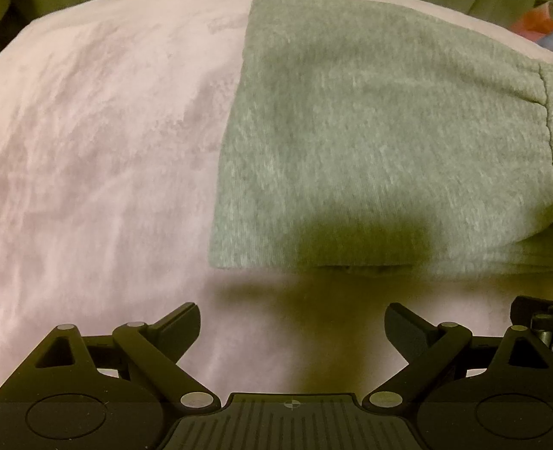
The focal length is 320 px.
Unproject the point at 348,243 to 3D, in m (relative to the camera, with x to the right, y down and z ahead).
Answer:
(0.042, 0.010, 0.185)

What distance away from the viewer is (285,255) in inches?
7.44

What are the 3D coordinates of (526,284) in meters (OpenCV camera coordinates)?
(0.204, 0.048, 0.201)

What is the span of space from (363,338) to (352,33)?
0.220 m

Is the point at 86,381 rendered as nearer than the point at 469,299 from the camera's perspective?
Yes

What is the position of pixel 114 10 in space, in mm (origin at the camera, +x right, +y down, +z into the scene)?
(-257, -334, 369)

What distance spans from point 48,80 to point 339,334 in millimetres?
410

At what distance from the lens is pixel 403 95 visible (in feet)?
0.668

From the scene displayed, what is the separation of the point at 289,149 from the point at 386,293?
0.388ft

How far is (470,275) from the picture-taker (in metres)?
0.202

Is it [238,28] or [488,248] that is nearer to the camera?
[488,248]

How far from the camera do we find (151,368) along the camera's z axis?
0.073 metres

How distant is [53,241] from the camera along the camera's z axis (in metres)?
0.248

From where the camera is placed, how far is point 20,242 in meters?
0.252

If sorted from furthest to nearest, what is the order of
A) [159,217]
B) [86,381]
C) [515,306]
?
[159,217] → [515,306] → [86,381]

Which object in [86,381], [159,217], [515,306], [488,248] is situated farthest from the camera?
[159,217]

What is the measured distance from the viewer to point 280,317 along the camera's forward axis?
213 mm

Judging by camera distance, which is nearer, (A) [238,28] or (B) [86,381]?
(B) [86,381]

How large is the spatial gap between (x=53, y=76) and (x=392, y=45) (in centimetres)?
36.5

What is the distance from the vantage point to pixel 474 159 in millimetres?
196

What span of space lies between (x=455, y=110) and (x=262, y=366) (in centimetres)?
23.1

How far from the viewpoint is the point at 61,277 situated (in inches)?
9.36

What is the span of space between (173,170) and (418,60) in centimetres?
21.0
